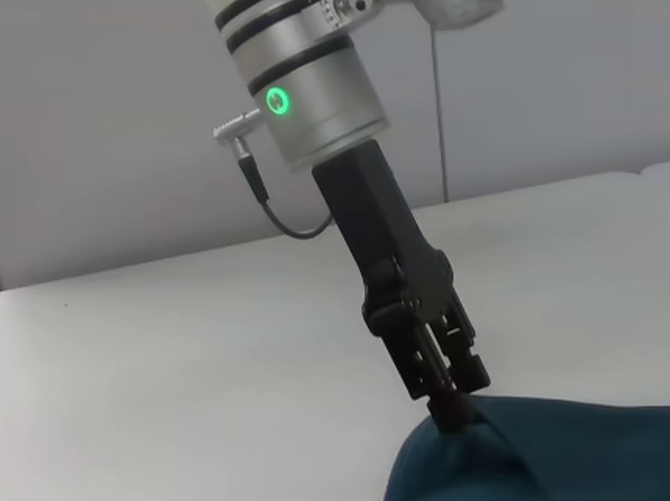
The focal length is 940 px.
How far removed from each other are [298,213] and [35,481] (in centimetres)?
36.2

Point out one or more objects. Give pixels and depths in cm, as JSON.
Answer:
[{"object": "pale wall", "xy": [636, 52], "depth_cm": 83.2}]

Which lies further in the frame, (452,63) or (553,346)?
(452,63)

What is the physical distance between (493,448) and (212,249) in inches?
15.50

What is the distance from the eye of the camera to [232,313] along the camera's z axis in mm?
707

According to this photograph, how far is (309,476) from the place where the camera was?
0.515 m

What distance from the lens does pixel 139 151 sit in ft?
2.623

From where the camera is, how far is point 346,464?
520 millimetres

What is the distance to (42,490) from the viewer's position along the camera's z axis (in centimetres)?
54.2

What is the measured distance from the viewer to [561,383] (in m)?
0.558

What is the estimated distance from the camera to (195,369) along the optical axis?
2.101 ft

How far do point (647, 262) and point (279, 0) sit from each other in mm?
385

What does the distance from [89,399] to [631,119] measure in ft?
1.758

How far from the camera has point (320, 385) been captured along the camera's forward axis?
599mm

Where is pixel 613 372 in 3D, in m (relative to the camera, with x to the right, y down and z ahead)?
(0.168, 0.074, 0.561)

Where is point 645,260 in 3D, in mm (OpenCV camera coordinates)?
(231, 7, 691)

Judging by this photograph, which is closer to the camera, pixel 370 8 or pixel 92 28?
pixel 370 8

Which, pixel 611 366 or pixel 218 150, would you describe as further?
pixel 218 150
